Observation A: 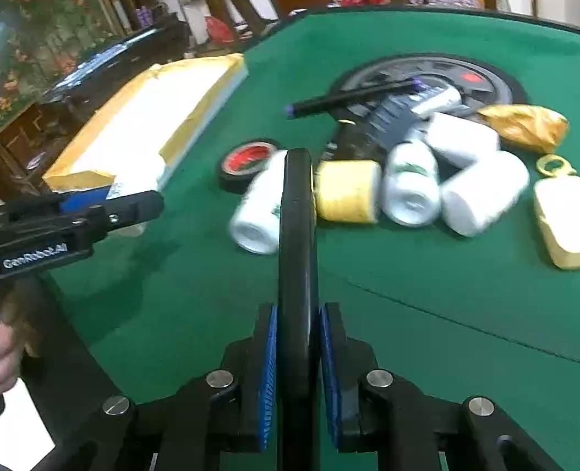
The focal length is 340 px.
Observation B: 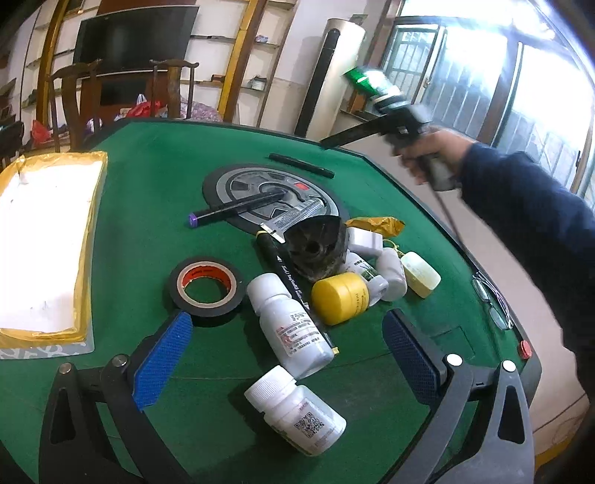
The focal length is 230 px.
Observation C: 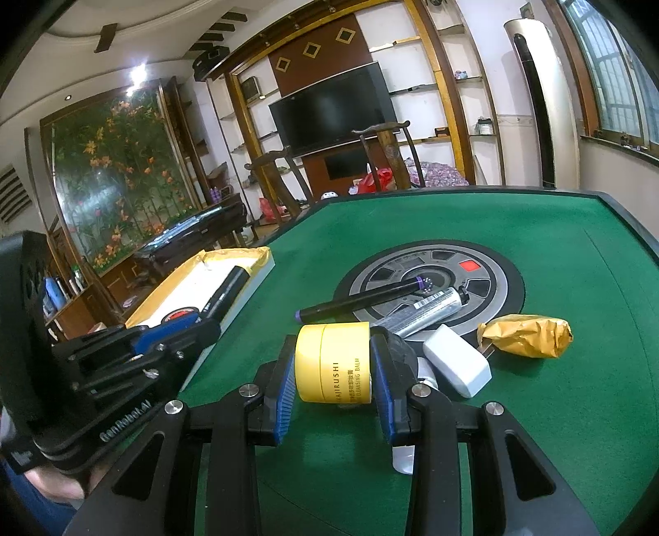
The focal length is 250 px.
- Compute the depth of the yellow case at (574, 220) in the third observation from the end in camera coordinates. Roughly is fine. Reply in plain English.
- Estimated at 17cm.
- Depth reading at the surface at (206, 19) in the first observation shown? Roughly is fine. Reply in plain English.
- Close to 227cm.
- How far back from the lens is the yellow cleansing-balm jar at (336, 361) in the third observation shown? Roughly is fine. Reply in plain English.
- I'd estimate 10cm.
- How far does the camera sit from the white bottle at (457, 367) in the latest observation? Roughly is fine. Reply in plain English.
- It's about 13cm away.
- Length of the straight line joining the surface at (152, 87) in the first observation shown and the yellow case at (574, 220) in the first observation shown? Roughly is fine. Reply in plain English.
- They're about 57cm apart.
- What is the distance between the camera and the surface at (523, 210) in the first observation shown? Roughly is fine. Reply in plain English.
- Around 22cm.
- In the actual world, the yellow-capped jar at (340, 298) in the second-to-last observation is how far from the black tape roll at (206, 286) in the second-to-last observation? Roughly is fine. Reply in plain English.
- Best guess: 11cm.
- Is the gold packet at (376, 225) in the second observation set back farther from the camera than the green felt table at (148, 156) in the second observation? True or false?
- False
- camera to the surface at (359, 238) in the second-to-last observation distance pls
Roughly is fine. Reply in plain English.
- About 23cm.
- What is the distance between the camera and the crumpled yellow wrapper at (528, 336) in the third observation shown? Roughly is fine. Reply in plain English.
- 13cm or so.
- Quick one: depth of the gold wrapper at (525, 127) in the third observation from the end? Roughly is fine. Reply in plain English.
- Looks like 21cm.
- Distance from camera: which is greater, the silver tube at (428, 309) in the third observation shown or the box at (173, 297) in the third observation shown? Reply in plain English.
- It would be the box.
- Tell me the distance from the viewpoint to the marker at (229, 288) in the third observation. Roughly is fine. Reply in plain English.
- Maybe 17cm.
